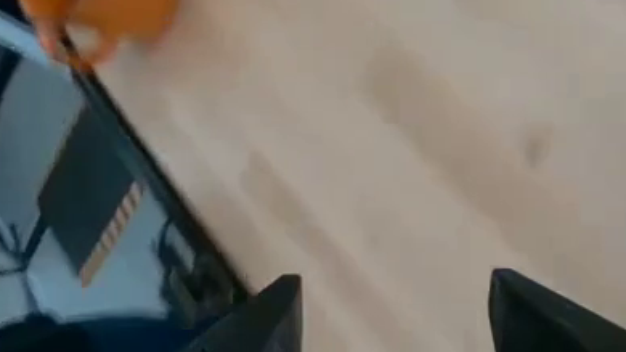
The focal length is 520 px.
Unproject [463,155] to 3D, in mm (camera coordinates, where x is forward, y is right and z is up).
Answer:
(330, 97, 13)

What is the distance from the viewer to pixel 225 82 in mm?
455

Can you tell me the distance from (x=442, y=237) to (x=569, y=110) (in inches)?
4.32

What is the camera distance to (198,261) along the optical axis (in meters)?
0.442

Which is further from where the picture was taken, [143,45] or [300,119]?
[143,45]

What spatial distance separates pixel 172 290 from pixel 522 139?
28.3 cm

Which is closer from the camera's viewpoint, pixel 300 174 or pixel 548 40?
pixel 548 40

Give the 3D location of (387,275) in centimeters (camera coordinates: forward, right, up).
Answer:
(36.3, 5.3, -7.0)

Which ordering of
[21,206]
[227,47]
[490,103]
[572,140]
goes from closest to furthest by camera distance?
1. [572,140]
2. [490,103]
3. [227,47]
4. [21,206]

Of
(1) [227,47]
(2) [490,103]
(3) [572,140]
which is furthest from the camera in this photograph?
(1) [227,47]

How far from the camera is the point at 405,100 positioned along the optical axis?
35.4 centimetres

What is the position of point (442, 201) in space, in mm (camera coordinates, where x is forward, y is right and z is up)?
(338, 85, -17)

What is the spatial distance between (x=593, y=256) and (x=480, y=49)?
14.2 cm

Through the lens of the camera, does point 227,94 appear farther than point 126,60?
No

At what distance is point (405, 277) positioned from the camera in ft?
1.163

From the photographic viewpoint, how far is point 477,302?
0.324m

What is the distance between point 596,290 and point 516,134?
0.333 ft

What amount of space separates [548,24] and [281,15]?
0.665 feet

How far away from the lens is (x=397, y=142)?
14.08 inches

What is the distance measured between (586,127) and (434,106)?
9.5 cm

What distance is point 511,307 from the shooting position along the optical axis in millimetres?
90

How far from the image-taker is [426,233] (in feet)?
1.133

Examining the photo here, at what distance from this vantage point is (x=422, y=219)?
1.138ft
